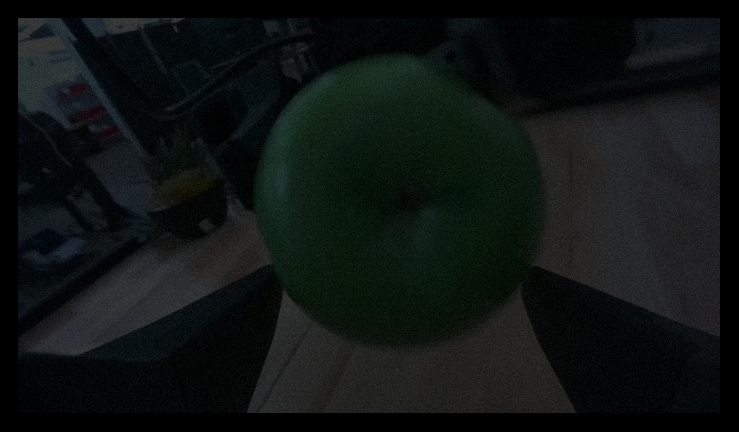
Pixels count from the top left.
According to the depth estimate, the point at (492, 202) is 0.084 meters from the camera.
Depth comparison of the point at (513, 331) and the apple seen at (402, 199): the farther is the point at (513, 331).
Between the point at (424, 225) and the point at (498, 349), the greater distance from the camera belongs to the point at (498, 349).
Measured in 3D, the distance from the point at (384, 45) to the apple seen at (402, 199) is 0.116 meters.
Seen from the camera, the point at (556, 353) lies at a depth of 0.090 meters.
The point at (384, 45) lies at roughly 0.171 meters from the camera.
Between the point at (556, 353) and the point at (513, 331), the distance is 0.159 meters.
